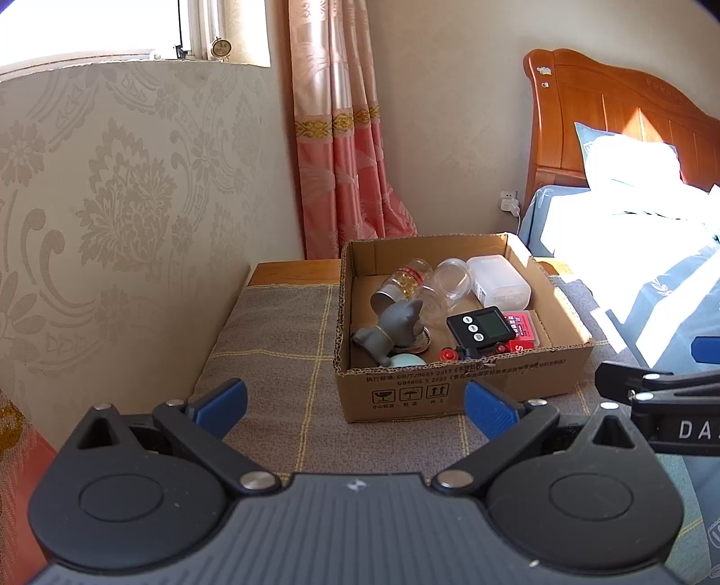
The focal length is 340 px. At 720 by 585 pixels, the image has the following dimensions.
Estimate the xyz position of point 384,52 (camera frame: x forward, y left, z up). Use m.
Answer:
(1.088, -0.118, 1.017)

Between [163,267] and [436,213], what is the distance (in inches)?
54.55

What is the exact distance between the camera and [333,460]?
28.9 cm

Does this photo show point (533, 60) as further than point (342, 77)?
Yes

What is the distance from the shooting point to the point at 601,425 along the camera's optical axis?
71 mm

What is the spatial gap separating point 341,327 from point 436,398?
11.2 cm

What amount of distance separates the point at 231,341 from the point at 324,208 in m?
0.61

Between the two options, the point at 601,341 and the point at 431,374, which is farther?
the point at 601,341

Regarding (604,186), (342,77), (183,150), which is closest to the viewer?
(183,150)

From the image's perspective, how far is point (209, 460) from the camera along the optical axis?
6.5cm

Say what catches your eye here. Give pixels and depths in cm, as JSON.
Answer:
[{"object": "open cardboard box", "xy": [455, 387], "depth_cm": 28.7}, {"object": "white plastic container", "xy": [497, 281], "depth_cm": 39.4}, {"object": "black digital timer", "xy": [482, 326], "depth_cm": 35.8}, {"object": "patterned wall", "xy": [113, 216], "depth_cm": 22.9}]

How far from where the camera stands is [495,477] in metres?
0.06

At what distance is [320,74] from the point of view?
70.1cm

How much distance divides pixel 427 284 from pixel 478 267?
0.09 meters

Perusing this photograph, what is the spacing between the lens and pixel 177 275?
0.34 meters

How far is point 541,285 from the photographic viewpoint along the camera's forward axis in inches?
14.89

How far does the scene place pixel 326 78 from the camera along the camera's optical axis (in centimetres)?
71.0

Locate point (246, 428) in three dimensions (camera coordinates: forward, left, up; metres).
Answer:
(0.311, 0.110, -0.128)
